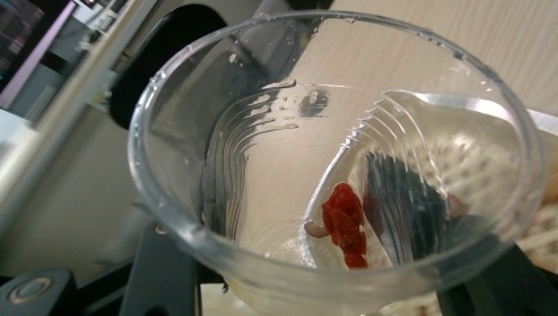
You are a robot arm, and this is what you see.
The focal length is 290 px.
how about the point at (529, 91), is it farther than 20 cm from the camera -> yes
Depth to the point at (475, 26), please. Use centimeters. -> 35.3 cm
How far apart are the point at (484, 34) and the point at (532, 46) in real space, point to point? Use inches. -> 2.0 in
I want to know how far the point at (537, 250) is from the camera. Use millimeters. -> 217 mm
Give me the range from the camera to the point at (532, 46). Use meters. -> 0.308 m
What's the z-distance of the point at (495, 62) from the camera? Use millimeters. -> 322 mm
